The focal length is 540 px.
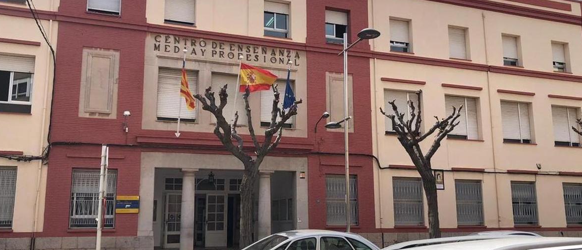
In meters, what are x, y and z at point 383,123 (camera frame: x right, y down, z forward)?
(3.50, -0.05, 20.44)

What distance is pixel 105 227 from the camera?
16570 mm

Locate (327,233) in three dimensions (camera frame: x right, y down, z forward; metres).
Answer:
(0.70, 2.08, 10.37)

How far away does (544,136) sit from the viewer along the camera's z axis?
74.6ft

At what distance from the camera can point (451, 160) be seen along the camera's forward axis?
2099cm

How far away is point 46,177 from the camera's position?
1620 cm

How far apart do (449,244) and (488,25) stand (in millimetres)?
21444

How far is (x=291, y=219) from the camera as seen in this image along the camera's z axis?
64.8 feet

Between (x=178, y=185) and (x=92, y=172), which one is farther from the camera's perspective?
(x=178, y=185)

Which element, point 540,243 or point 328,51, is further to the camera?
point 328,51

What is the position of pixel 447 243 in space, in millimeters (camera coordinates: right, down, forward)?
(1047, 790, 3617)

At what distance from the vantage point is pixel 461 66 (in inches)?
867

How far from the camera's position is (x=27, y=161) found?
52.6 ft

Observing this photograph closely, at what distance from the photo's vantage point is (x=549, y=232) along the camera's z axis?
2182cm

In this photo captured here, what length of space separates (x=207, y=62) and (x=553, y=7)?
53.0ft

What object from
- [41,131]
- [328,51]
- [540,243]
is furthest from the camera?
[328,51]

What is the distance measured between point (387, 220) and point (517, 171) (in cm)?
617

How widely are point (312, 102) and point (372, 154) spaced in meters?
2.97

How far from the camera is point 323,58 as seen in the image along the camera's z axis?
20.2m

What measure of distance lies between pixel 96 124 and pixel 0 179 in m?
3.18

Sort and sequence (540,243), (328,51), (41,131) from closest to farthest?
(540,243) → (41,131) → (328,51)

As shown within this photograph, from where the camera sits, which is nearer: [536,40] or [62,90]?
[62,90]

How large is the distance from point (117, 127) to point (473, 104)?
14037 mm
